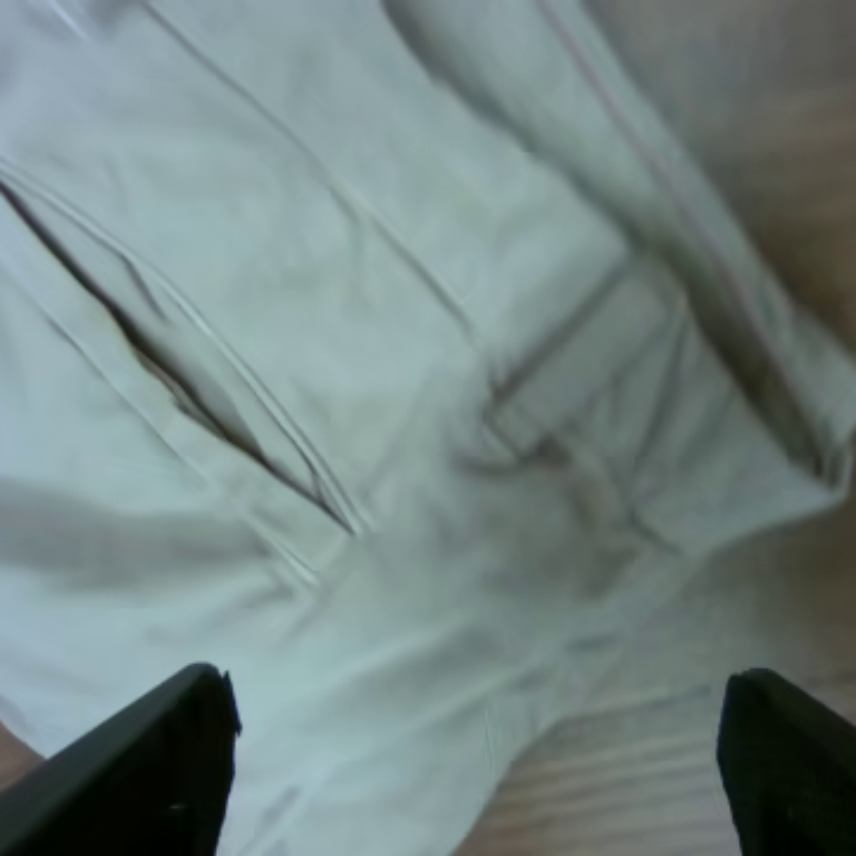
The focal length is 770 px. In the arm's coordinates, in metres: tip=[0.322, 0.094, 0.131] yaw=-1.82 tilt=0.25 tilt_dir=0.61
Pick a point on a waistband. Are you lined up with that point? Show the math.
Waistband: pixel (595, 362)
Where the gripper would land: (570, 419)
Gap right in the picture ≈ 0.007 m
Gap up in the picture ≈ 0.017 m
Picture right, in the arm's axes = (cos(yaw), sin(yaw)) = (cos(-1.82), sin(-1.82)) = (-0.247, -0.969)
Picture up, in the arm's axes = (-sin(yaw), cos(yaw)) = (0.969, -0.247)
Move = gap right · picture right + gap up · picture up = 0.007 · (-0.247, -0.969) + 0.017 · (0.969, -0.247) = (0.015, -0.011) m
New position = tip + move = (0.322, 0.094) + (0.015, -0.011) = (0.337, 0.083) m
Distance to move = √(0.015² + (-0.011)²) = 0.019 m
Lined up (within 0.02 m)? 0.019 < 0.02, so yes
